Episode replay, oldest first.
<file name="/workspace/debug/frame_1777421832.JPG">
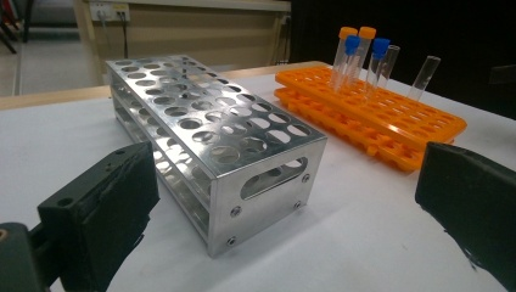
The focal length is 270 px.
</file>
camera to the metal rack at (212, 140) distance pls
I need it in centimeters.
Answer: around 18.1 centimetres
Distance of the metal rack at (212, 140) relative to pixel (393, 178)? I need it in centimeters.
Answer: around 22.2 centimetres
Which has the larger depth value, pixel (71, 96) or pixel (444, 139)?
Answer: pixel (71, 96)
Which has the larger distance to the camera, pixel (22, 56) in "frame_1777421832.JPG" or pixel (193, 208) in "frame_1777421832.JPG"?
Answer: pixel (22, 56) in "frame_1777421832.JPG"
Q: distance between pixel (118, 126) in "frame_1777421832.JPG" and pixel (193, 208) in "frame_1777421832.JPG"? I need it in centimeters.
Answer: around 18.1 centimetres
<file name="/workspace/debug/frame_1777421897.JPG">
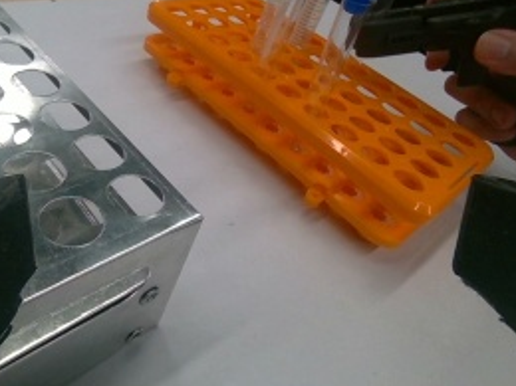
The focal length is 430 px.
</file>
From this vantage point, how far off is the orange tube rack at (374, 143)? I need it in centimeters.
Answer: around 26.5 centimetres
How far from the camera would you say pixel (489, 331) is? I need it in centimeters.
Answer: around 25.9 centimetres
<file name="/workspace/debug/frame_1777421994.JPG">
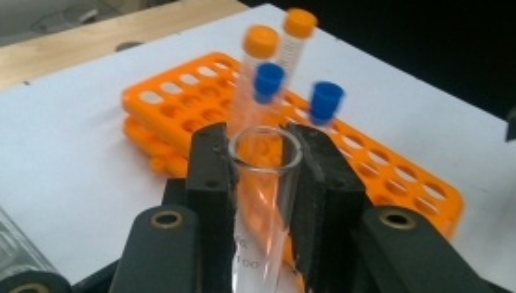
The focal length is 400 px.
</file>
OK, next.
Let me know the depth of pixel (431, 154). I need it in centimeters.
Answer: around 42.6 centimetres
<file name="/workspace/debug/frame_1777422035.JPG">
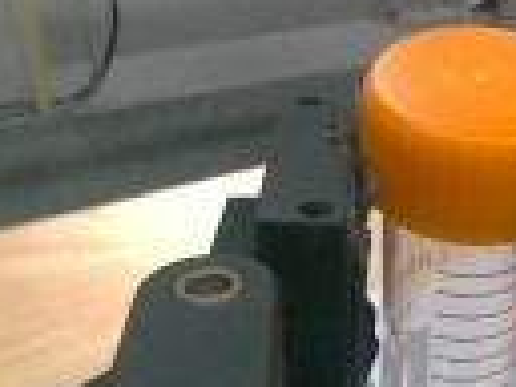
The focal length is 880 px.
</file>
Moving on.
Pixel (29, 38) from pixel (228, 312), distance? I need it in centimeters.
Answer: around 152.9 centimetres
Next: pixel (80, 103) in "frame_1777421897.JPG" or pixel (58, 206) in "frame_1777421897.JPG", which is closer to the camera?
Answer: pixel (58, 206) in "frame_1777421897.JPG"
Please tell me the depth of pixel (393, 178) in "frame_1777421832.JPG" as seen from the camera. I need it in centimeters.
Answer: around 29.7 centimetres
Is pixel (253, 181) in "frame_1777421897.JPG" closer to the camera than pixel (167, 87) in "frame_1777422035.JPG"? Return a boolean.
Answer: true
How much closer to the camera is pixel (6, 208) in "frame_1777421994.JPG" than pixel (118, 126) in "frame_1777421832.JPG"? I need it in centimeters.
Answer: 6.6 centimetres
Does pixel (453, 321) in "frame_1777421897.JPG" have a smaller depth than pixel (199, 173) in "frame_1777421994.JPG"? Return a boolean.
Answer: false
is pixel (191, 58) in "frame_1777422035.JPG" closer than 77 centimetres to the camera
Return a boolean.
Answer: false
